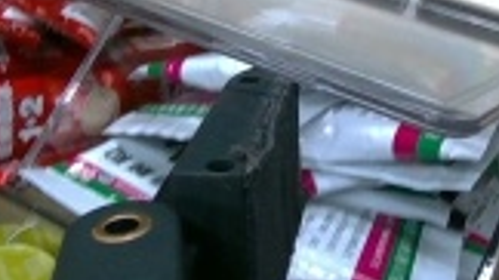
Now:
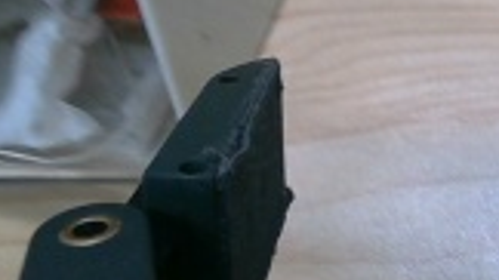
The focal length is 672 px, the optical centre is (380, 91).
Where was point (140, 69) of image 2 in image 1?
out of view
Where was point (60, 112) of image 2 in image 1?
out of view
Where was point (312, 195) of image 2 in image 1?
out of view
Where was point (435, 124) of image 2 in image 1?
out of view
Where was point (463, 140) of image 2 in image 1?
out of view
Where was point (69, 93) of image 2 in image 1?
out of view
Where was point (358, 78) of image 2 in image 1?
out of view
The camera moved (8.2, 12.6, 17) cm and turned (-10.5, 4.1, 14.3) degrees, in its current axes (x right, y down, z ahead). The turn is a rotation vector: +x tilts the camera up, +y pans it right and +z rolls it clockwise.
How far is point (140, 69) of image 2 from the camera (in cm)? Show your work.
Match in image 1: out of view, so can't triangulate
Depth by eye ≈ 13.6 cm
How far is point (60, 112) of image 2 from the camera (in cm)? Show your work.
Match in image 1: out of view, so can't triangulate
Depth by eye ≈ 12.4 cm
